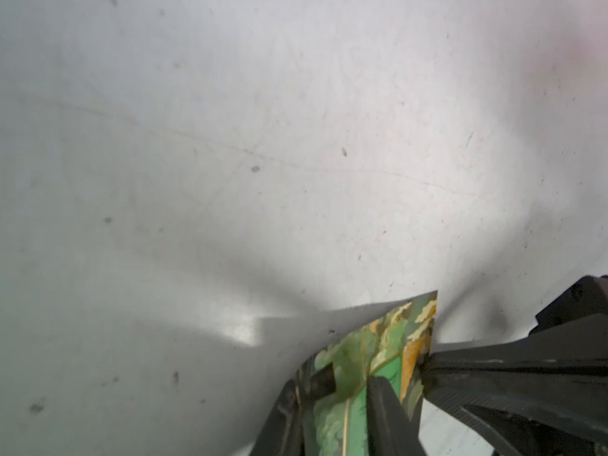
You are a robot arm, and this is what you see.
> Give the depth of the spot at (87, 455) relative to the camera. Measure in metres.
0.071m
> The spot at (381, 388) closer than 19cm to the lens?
yep
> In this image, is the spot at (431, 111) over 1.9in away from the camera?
yep
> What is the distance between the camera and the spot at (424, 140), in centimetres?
10.1cm
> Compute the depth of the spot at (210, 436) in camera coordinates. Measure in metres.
0.087m
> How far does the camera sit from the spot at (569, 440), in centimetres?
11.0cm
